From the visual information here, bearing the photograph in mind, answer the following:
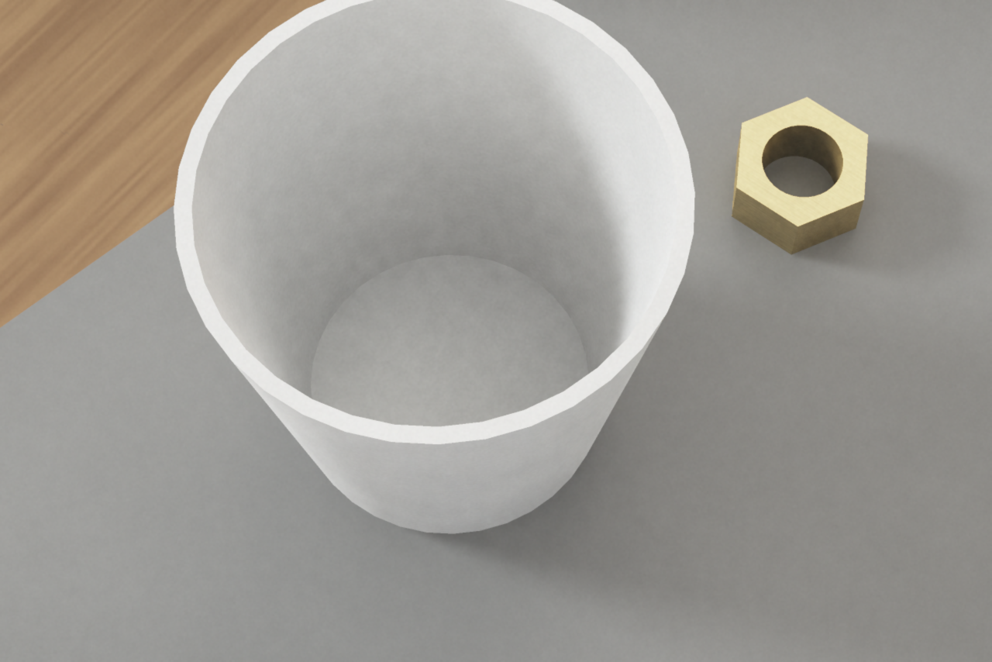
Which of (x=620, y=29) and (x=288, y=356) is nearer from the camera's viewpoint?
(x=288, y=356)

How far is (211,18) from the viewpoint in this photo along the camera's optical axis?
0.515 metres

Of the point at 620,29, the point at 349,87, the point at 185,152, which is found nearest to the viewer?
the point at 185,152

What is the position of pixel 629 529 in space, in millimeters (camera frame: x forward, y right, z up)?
(467, 26, -39)

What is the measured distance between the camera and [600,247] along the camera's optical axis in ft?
1.484

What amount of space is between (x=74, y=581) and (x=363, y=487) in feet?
0.220

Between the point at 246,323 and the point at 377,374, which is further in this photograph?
the point at 377,374

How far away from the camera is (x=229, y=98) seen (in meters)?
0.411

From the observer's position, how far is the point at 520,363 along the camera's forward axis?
18.77 inches

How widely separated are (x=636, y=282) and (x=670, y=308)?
0.055 m

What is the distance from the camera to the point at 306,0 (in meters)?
0.516

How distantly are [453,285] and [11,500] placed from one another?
9.8 centimetres

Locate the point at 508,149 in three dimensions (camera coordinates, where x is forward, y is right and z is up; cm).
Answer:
(45.3, 0.2, 3.4)

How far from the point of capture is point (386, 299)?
483mm

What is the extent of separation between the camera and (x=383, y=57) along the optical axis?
16.98 inches

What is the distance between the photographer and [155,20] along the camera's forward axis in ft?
1.689

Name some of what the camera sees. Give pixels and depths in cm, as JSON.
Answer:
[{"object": "nut", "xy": [811, 142], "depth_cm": 49.2}]

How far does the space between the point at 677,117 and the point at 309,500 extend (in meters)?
0.113
